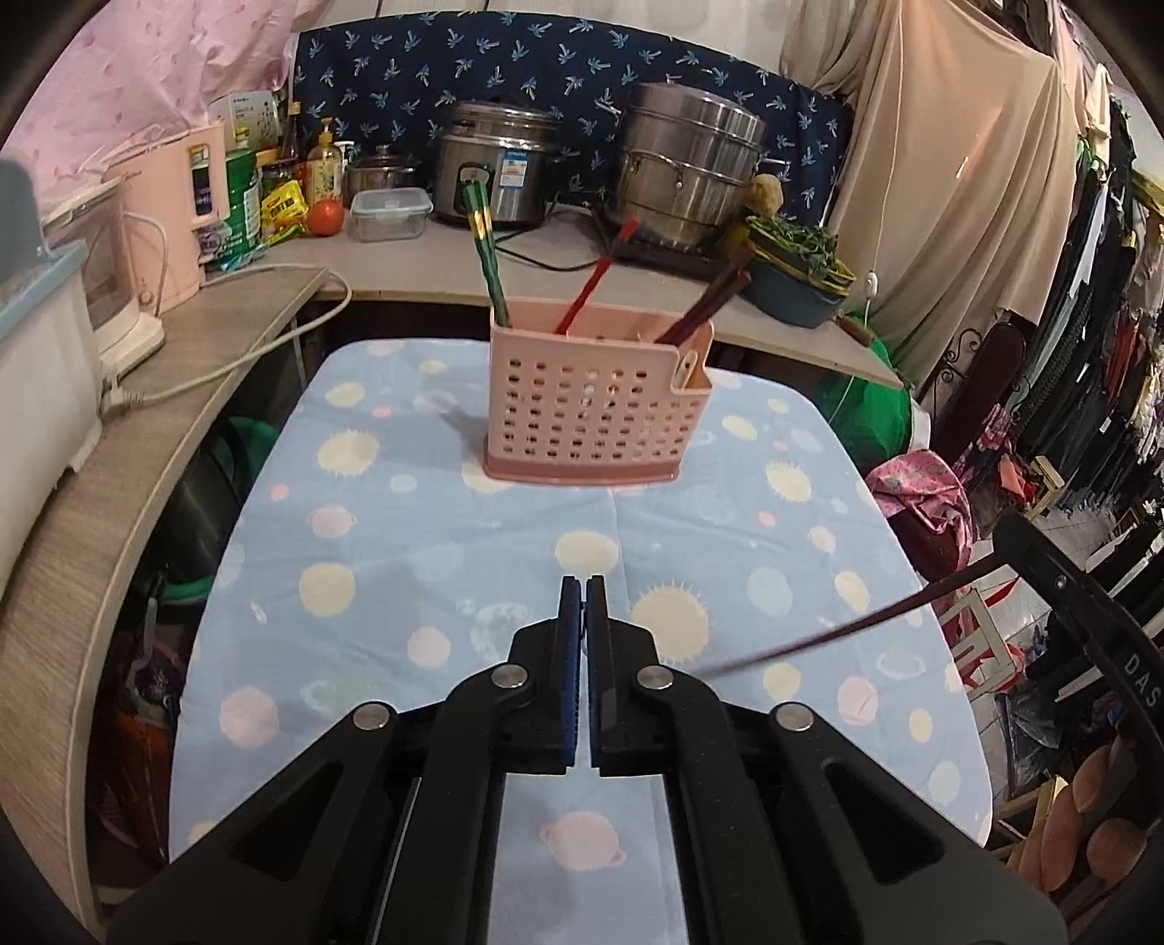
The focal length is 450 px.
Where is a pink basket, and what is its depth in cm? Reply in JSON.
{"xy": [583, 408], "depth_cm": 34.6}
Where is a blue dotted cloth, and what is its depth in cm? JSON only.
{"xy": [385, 572], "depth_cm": 30.4}
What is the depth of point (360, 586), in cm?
29.0
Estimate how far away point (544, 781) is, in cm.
22.5
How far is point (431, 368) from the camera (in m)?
0.491
